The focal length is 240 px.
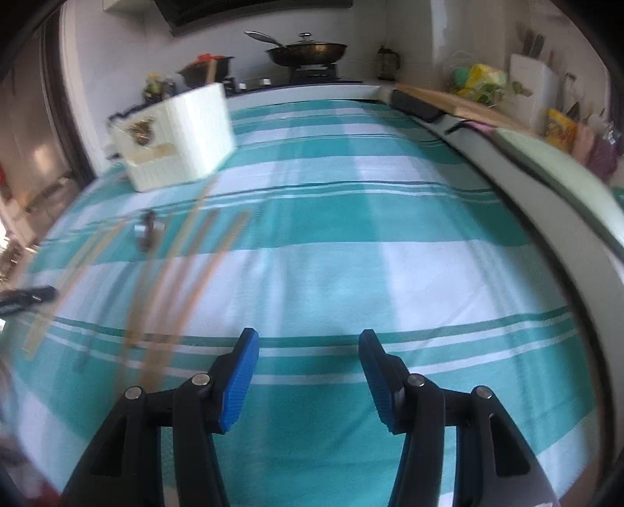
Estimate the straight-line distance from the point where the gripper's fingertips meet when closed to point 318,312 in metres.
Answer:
0.021

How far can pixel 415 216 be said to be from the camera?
20.1 cm

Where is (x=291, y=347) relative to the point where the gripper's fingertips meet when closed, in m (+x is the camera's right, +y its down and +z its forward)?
(-0.010, 0.009, 0.004)

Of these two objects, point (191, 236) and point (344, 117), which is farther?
point (344, 117)

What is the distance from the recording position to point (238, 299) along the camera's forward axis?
0.521 feet

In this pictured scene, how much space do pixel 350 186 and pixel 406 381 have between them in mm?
211

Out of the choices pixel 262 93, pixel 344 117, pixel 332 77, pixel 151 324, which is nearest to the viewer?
pixel 151 324

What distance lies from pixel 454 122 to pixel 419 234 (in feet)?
0.836

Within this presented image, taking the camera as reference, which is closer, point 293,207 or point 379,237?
point 379,237

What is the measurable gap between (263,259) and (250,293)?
0.031m

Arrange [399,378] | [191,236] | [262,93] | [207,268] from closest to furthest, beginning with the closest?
[399,378]
[207,268]
[191,236]
[262,93]

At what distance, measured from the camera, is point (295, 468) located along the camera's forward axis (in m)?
0.087

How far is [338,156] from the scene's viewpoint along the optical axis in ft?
0.975

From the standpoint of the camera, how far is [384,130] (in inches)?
14.77

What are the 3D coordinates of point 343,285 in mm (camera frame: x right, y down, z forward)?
(24, 11, 159)

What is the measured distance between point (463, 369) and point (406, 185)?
0.200 metres

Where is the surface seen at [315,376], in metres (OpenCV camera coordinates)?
(0.004, 0.058, 0.121)

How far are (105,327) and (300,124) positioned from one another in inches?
18.74

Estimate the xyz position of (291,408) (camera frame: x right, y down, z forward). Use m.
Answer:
(-0.008, 0.072, 0.109)

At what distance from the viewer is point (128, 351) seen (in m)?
0.133

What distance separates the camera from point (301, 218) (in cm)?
21.1

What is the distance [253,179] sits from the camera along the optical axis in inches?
10.74

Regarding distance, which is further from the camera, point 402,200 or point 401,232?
point 402,200

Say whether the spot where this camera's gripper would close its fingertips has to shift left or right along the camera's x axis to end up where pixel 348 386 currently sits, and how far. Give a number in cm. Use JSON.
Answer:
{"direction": "right", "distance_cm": 2.0}

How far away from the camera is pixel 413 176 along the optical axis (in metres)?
0.251

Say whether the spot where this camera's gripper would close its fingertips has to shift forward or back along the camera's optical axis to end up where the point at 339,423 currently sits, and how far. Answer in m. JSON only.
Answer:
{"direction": "back", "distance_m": 0.027}

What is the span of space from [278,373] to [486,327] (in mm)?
134
